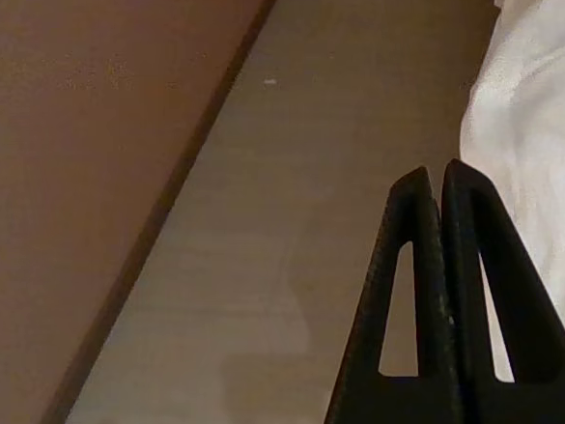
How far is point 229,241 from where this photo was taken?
1.191m

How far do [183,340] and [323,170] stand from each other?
44.6 centimetres

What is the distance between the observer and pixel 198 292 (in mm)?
1117

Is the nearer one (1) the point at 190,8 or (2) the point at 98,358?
(2) the point at 98,358

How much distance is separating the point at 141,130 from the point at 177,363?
0.418m

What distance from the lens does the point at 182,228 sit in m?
1.234

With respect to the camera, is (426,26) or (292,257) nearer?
(292,257)

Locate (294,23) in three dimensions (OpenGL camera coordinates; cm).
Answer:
(3.6, 50.9, -171.8)

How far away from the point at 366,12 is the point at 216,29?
18.74 inches

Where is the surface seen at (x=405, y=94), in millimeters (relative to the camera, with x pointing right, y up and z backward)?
(284, 272, -1427)

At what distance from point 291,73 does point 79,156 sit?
0.685m

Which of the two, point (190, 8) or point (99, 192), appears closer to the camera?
point (99, 192)

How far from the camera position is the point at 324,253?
3.720ft

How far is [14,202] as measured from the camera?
86.9 centimetres

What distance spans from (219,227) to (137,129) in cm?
22.8

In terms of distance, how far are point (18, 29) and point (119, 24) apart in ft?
0.785

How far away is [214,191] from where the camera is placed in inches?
50.83

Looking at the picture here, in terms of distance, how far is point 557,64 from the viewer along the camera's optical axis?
0.484m

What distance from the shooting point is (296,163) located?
1314 mm

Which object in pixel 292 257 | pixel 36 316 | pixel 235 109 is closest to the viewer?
pixel 36 316

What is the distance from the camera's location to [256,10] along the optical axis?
1.693 meters

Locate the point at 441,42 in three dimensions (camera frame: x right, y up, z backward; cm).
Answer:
(40.4, 43.2, -155.4)

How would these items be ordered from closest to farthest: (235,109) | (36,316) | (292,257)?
(36,316)
(292,257)
(235,109)
